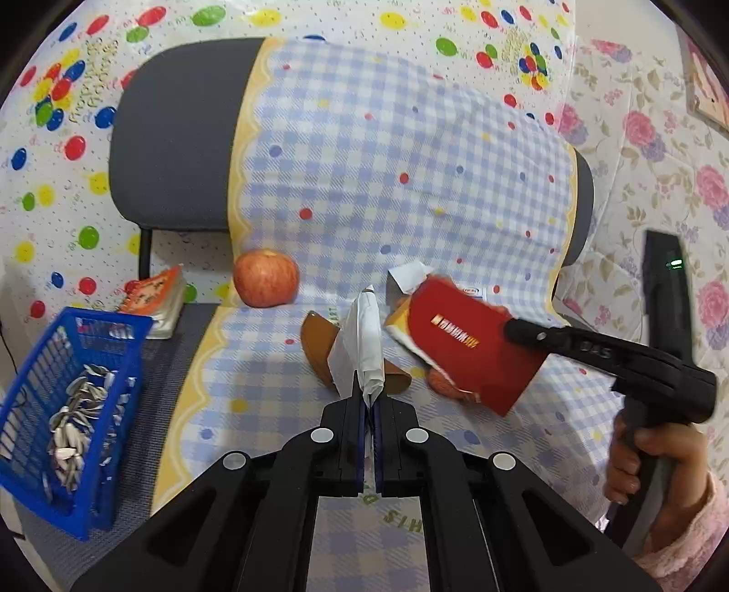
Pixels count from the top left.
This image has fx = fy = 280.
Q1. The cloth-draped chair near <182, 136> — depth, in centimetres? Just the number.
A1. 22.7

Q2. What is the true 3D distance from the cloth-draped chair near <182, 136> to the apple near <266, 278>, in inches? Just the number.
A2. 8.2

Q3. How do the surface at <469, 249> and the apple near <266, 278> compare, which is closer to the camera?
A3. apple near <266, 278>

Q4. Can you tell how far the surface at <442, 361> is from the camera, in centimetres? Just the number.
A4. 23.8

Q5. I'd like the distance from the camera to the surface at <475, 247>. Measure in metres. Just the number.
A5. 0.406

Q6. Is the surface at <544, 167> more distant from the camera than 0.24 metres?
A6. Yes.

